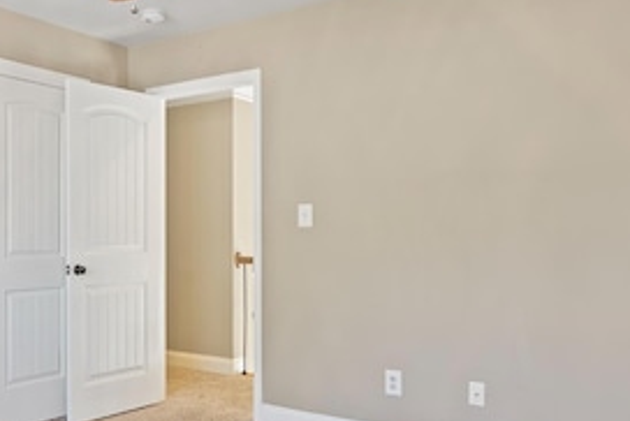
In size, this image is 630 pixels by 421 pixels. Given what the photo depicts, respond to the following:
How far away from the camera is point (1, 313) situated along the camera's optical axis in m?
3.60

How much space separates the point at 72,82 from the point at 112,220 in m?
0.88

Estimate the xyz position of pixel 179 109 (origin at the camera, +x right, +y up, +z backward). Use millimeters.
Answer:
(-1161, 853, -5867)

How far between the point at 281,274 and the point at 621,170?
173 cm

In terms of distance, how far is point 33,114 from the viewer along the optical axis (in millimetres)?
3840

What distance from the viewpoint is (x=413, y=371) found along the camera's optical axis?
378cm

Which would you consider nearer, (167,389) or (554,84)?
(554,84)

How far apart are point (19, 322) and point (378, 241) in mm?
2048

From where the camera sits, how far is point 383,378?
152 inches

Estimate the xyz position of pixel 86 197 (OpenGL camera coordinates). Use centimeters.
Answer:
(-137, 8, -402)

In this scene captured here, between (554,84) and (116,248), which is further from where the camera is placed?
(116,248)

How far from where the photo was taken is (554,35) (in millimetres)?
3533

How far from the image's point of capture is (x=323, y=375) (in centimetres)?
401

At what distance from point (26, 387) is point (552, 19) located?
3268 mm

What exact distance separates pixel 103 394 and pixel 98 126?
1.65 metres

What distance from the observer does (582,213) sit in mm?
3457

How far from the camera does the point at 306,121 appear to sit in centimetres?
412

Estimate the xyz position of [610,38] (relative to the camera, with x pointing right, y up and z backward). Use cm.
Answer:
(120, 73, -342)

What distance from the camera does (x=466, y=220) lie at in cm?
369

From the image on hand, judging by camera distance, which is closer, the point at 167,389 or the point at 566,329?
the point at 566,329

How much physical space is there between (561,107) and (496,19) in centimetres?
53
